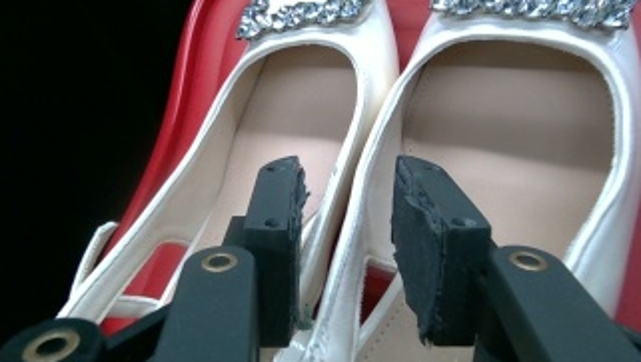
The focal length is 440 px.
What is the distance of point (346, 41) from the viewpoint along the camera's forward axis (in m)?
0.15

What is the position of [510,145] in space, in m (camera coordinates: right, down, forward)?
(0.067, -0.013, 0.153)

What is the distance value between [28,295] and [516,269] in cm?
123.0

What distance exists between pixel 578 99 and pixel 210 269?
13.6 cm

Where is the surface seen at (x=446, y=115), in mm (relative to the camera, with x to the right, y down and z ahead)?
(47, -25, 162)

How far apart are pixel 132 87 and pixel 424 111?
3.987 ft

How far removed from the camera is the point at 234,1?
23.7cm

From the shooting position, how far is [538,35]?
13.5 cm

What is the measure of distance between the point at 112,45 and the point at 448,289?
4.148 ft

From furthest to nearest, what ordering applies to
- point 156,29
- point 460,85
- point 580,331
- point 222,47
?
point 156,29
point 222,47
point 460,85
point 580,331

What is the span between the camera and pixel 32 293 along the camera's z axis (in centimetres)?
103.2

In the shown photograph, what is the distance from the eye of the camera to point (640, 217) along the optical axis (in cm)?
14.1

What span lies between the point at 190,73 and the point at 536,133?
172 millimetres

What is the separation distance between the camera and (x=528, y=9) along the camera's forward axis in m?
0.14

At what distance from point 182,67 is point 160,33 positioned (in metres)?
1.08

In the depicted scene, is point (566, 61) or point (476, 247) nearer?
point (476, 247)

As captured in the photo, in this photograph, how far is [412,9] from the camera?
193mm

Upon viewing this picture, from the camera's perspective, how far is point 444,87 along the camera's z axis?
0.16 m

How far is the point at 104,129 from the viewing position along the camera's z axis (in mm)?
1151

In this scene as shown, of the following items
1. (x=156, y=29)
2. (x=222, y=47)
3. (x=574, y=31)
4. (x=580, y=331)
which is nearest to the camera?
(x=580, y=331)

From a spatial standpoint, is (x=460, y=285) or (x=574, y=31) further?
(x=574, y=31)

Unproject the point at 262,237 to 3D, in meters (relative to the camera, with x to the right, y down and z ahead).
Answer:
(-0.010, 0.010, 0.077)
